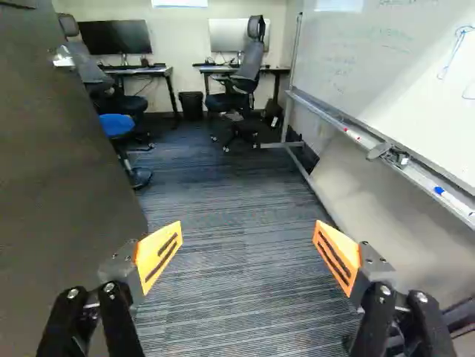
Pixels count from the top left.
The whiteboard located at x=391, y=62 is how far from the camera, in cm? 71.9
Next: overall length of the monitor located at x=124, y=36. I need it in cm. 79.0
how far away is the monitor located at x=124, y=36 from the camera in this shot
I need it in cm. 219.9
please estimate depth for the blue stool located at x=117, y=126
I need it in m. 1.249
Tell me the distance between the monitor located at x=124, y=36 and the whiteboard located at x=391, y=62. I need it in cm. 295.0
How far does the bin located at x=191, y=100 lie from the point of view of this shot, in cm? 273.2
